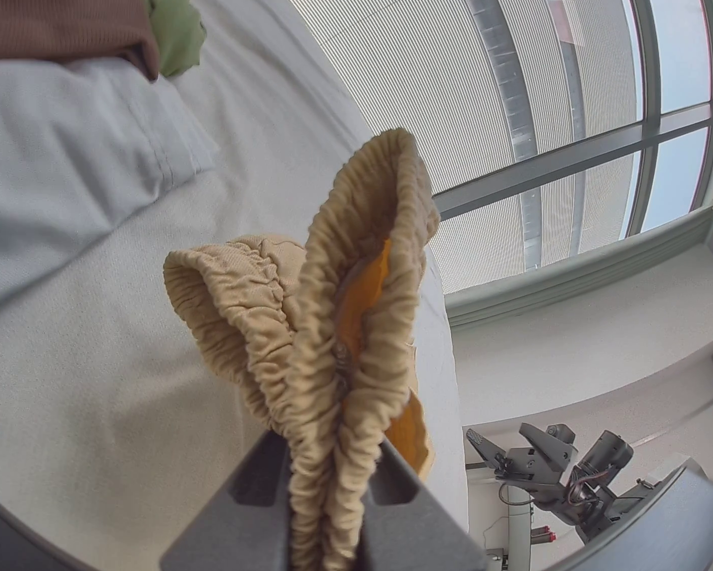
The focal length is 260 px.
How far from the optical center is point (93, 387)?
78 mm

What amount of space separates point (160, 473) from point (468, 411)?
2098 mm

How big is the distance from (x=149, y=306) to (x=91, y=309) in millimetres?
32

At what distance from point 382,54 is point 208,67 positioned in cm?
101.6

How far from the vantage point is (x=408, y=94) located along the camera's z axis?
992 mm

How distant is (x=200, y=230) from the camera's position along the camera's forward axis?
156mm

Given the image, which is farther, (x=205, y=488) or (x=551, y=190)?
(x=551, y=190)

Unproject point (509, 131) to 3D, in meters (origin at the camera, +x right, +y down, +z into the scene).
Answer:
(0.804, -0.757, 1.120)

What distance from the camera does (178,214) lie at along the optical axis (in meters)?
0.142

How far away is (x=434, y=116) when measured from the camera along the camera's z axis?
1076 millimetres

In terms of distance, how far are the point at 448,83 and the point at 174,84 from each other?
121.4 cm

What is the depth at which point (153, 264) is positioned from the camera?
12.1 centimetres

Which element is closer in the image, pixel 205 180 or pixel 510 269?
pixel 205 180

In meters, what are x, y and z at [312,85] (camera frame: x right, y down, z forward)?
(-0.078, -0.406, 0.438)

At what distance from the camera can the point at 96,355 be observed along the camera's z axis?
83 mm

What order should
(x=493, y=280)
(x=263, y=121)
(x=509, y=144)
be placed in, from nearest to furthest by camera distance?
(x=263, y=121) → (x=509, y=144) → (x=493, y=280)

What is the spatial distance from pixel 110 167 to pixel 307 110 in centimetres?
37.4

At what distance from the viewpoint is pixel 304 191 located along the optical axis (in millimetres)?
297

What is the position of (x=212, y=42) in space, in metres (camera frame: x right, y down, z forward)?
(-0.151, -0.273, 0.192)

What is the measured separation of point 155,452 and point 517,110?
5.227ft

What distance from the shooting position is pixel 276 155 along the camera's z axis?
0.261 m

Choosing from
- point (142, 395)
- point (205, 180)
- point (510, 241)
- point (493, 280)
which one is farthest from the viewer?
point (493, 280)

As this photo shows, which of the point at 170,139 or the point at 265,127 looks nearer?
the point at 170,139
